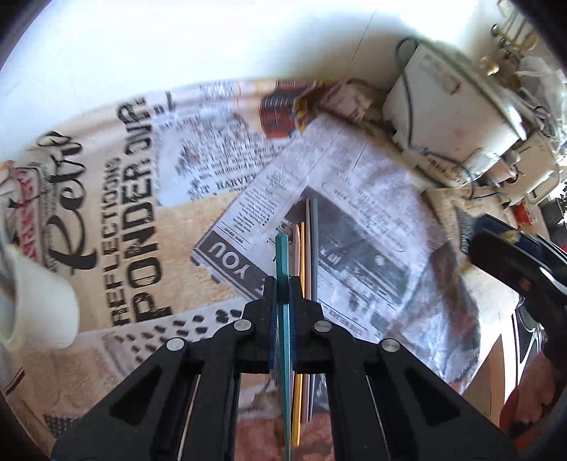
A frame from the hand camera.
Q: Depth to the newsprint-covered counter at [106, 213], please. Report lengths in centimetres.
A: 18.7 centimetres.
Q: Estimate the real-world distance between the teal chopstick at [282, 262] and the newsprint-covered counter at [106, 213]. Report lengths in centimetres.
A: 21.3 centimetres.
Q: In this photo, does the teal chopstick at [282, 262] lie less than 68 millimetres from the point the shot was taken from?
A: No.
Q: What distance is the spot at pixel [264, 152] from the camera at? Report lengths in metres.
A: 0.266 metres.
